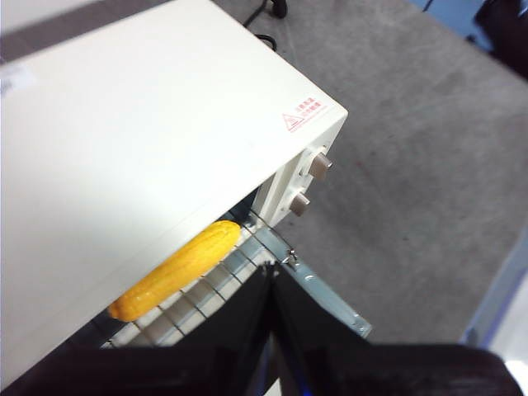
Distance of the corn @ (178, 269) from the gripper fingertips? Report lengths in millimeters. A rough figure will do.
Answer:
Around 220 mm
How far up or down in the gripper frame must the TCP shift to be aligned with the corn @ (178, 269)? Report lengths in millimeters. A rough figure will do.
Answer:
Down: 100 mm
